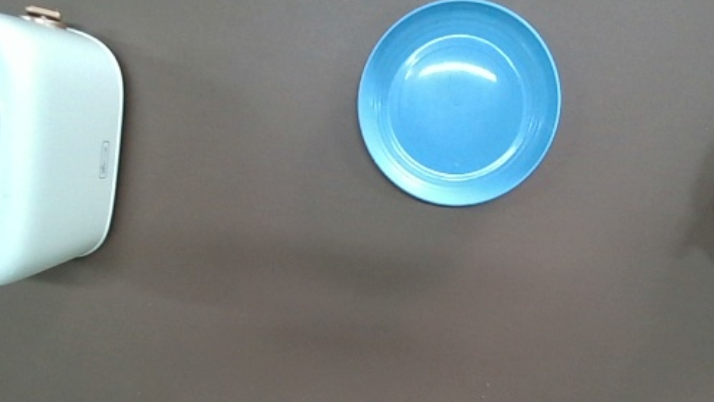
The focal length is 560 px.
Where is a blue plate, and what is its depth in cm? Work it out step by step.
Location: (459, 88)
Edge pixels: (359, 102), (560, 102)
Size in the image = 560 - 359 = 201 px
Actual size: about 19.8 cm
Distance from the camera = focal length * actual size / size in the image = 560 * 19.8 / 201 = 55.2 cm
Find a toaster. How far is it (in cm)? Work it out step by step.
Location: (20, 91)
Edge pixels: (15, 16), (15, 280)
Size in the image = 280 - 16 = 264 px
Actual size: about 21.4 cm
Distance from the camera = focal length * actual size / size in the image = 560 * 21.4 / 264 = 45.4 cm
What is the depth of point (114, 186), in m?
0.59
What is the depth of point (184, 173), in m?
0.60
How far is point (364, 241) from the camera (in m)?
0.61
